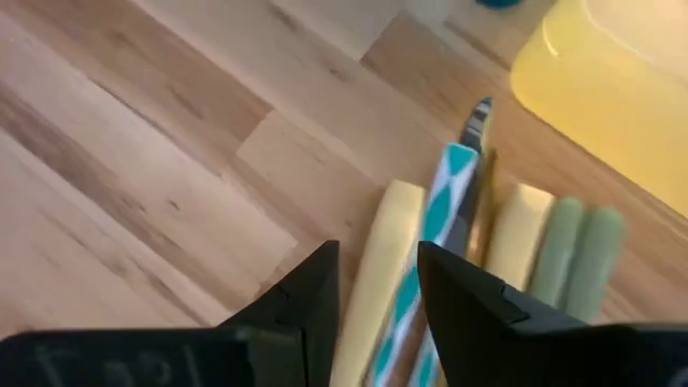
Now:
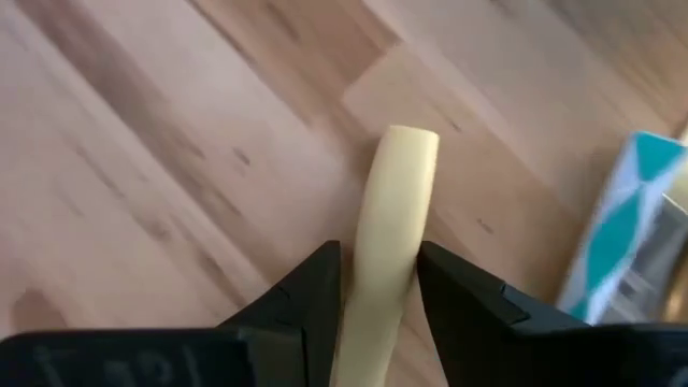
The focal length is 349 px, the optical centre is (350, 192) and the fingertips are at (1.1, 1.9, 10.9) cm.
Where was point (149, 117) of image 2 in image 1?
[104, 189]
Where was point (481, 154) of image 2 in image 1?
[340, 177]
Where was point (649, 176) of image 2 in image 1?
[455, 172]
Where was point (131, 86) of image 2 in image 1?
[88, 169]
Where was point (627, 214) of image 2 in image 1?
[444, 198]
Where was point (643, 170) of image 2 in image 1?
[452, 169]
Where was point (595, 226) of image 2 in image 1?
[425, 209]
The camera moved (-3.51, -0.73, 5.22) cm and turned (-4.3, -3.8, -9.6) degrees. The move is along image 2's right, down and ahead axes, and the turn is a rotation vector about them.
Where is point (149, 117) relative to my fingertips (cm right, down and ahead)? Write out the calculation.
Match in image 1: (104, 189)
Lens distortion: small
Corrected for the turn = (104, 189) rotated by (4.3, 3.8, 9.6) degrees = (141, 126)
Disparity in y = 126 - 117 = 9 px, too small to triangulate
Depth by eye: about 11.8 cm
Right of the camera = (x - centre x) * depth / focal length = (149 - 350) * 11.8 / 349 = -6.8 cm
Down from the camera = (y - centre y) * depth / focal length = (117 - 192) * 11.8 / 349 = -2.5 cm
From the fingertips = (right, down, depth) - fingertips = (-6.8, -2.5, 11.8) - (1.1, 1.9, 10.9) = (-7.9, -4.4, 0.9) cm
Would the fingertips close on that exact spot? no
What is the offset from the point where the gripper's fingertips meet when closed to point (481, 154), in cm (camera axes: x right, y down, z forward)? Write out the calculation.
Match in image 1: (340, 177)
Lens distortion: small
Corrected for the turn = (340, 177) rotated by (4.3, 3.8, 9.6) degrees = (368, 151)
Disparity in x = 368 - 481 = -113 px
Pixels from centre = 368 - 350 = 18 px
Depth = (focal length * move right - pixels from centre * move ahead) / disparity = (349 * (-3.51) - 18 * 5.22) / (-113) = (-1224.99 - 93.96) / (-113) = -1318.95 / (-113) = 11.7 cm
Right of the camera = (x - centre x) * depth / focal length = (481 - 350) * 11.7 / 349 = 4.4 cm
Down from the camera = (y - centre y) * depth / focal length = (154 - 192) * 11.7 / 349 = -1.3 cm
From the fingertips = (right, down, depth) - fingertips = (4.4, -1.3, 11.7) - (1.1, 1.9, 10.9) = (3.3, -3.2, 0.8) cm
Would the fingertips close on that exact spot? no
